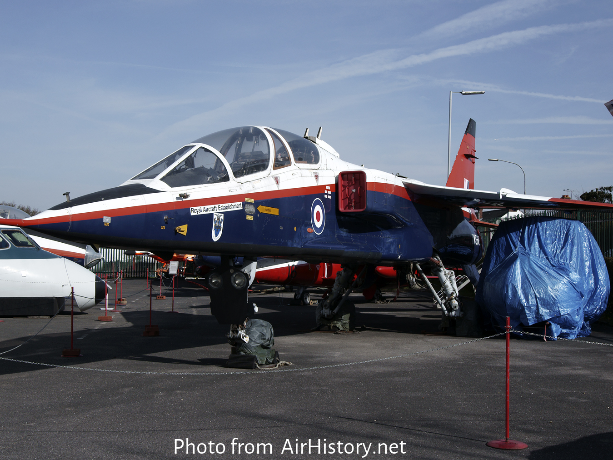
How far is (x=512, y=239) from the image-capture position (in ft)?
46.3

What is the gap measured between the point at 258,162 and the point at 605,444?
5435mm

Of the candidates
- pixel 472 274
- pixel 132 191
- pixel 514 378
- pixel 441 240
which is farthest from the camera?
pixel 472 274

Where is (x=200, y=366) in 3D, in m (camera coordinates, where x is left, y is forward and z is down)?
(1.71, 9.15, 2.19)

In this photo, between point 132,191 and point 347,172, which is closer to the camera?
point 132,191

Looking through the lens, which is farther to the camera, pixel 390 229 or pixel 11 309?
pixel 11 309

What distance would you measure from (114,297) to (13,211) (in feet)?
24.6

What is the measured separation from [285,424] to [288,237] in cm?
337

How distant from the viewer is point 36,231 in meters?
6.10

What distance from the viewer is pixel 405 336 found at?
525 inches

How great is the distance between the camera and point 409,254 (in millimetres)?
11879

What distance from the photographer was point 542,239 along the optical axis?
13.9m

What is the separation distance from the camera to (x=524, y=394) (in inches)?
288

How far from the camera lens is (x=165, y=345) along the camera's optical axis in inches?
450

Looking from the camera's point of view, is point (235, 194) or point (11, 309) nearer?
point (235, 194)

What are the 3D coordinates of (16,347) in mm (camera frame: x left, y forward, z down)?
(5514, 10688, 2224)

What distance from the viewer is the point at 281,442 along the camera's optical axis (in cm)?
528

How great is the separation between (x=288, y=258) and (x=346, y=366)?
197cm

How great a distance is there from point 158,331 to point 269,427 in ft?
26.1

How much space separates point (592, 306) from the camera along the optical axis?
13297 millimetres

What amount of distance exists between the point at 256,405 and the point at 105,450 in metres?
2.02

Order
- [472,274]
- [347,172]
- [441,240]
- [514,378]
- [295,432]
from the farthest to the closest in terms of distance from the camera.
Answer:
[472,274], [441,240], [347,172], [514,378], [295,432]

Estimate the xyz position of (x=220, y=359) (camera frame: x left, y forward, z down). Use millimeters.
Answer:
(1488, 9778, 2222)
